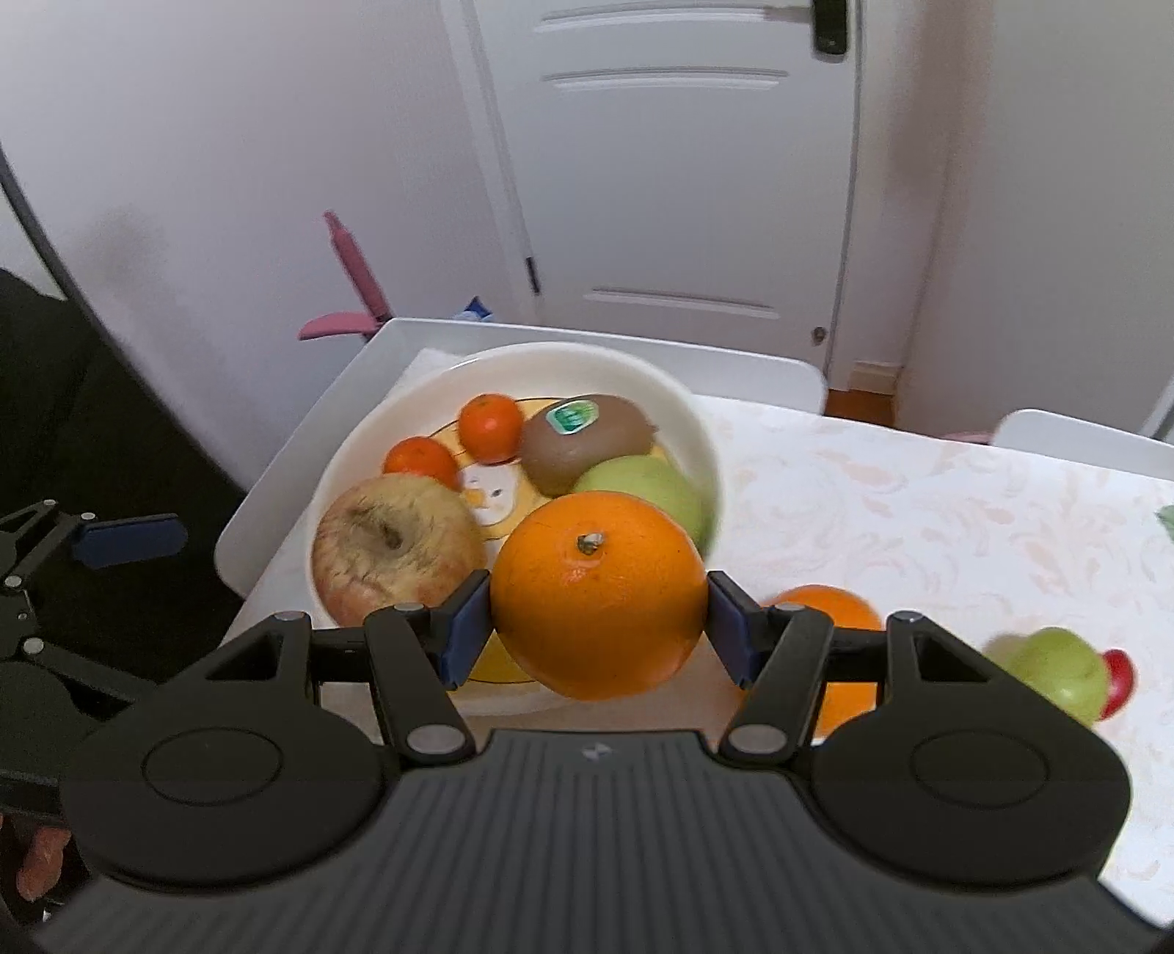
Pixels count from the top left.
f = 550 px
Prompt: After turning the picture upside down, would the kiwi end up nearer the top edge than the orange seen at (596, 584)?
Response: no

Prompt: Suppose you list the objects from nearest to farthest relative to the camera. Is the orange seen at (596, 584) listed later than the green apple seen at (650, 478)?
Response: no

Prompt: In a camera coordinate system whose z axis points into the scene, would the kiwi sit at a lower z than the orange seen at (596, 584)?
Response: no

